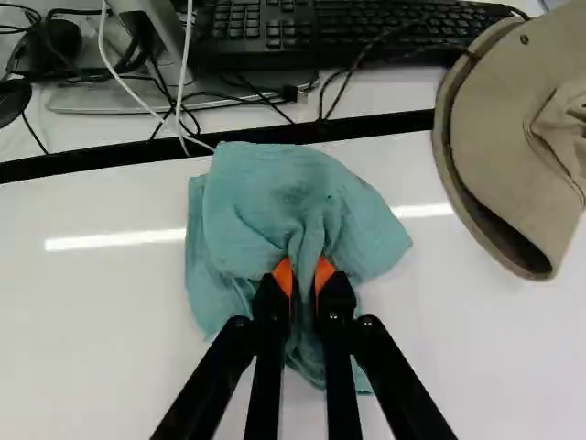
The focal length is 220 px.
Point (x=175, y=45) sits 21.8 cm from the camera.
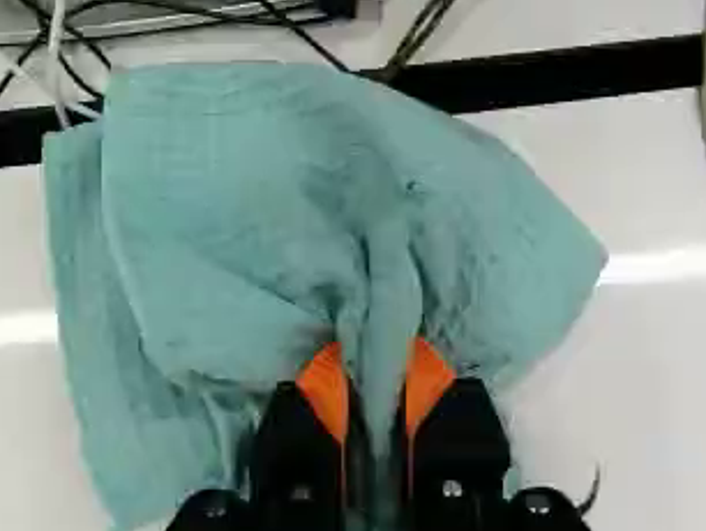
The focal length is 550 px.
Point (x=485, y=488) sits 12.9 cm from the camera.
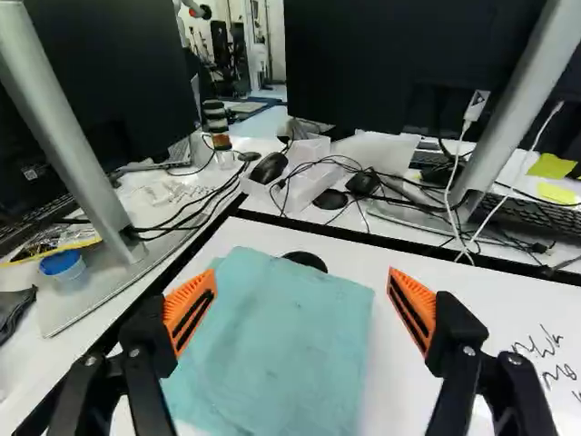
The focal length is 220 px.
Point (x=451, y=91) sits 37.3 cm from the camera.
